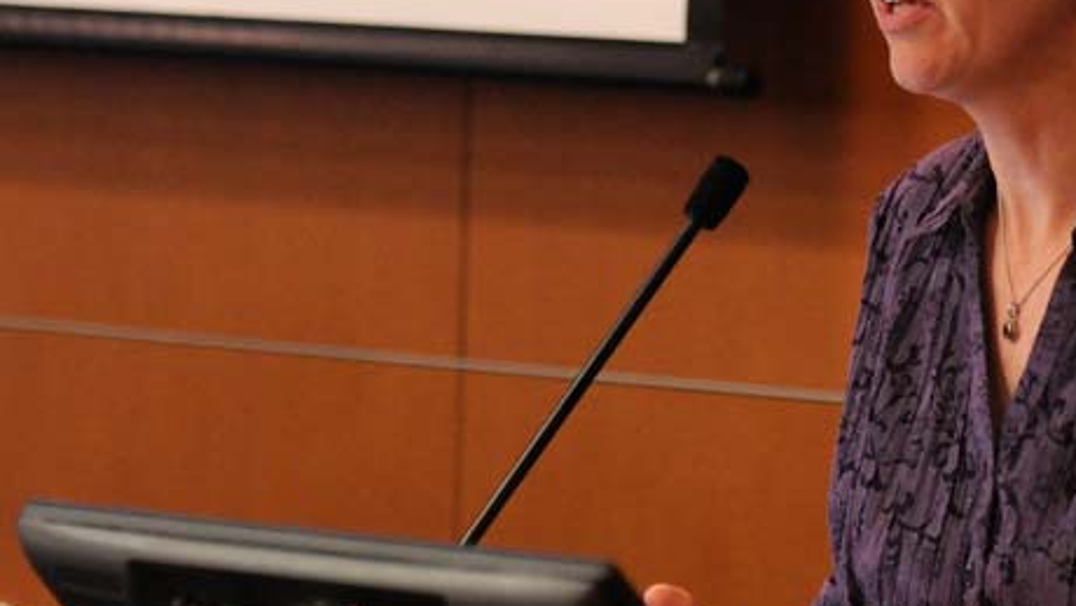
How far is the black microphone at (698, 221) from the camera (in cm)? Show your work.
Edge pixels: (735, 158), (480, 544)
Physical span across the line of sight ≈ 24.9 cm
Span in pixels = √((735 − 480)² + (544 − 158)²) = 463 px
Focal length ≈ 6790 px
Depth = focal length × physical span ÷ span in pixels = 6790 × 24.9 ÷ 463 = 365.2 cm
